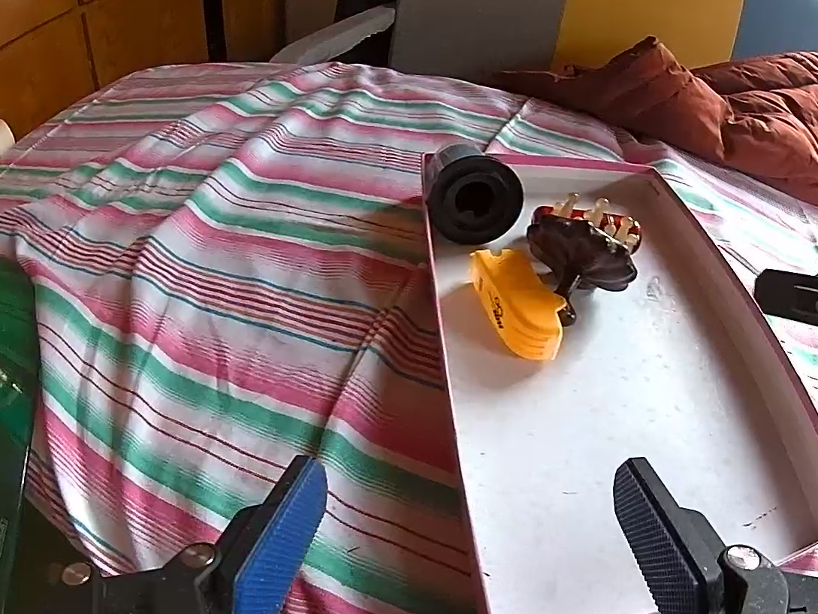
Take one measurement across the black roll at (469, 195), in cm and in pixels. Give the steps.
True size ~ 5.8 cm
Edges: (447, 238), (491, 155)
Size in pixels = sqrt((491 - 447)**2 + (238 - 155)**2) = 94 px
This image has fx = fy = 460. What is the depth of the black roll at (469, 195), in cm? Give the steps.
Distance = focal length * true size / size in pixels = 460 * 5.8 / 94 = 28.4 cm
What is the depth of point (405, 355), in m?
0.23
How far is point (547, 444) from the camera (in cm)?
20.7
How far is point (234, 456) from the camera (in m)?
0.19
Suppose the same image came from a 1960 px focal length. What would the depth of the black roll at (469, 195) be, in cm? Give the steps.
Distance = focal length * true size / size in pixels = 1960 * 5.8 / 94 = 120.9 cm
